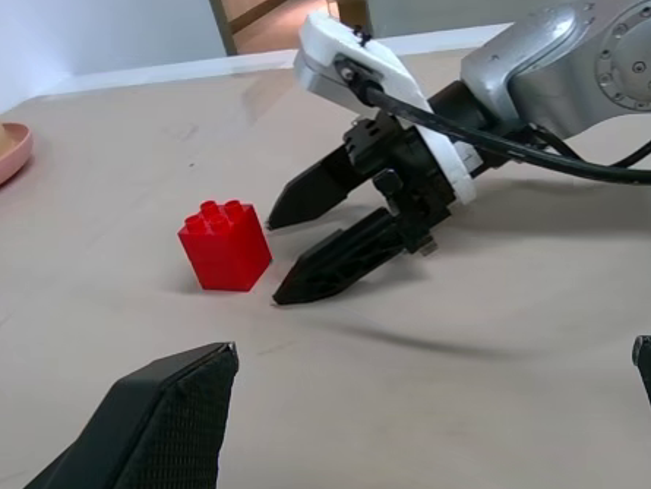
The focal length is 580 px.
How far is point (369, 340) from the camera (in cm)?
27.4
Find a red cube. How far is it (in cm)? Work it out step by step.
Pixel: (226, 245)
Endpoints: (208, 202), (245, 290)
Size in pixels = sqrt((245 - 208)^2 + (290 - 202)^2) = 95 px
Actual size: about 5.1 cm
Depth = focal length * actual size / size in pixels = 580 * 5.1 / 95 = 31.1 cm
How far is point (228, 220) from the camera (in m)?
0.30
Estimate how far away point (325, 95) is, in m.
0.27
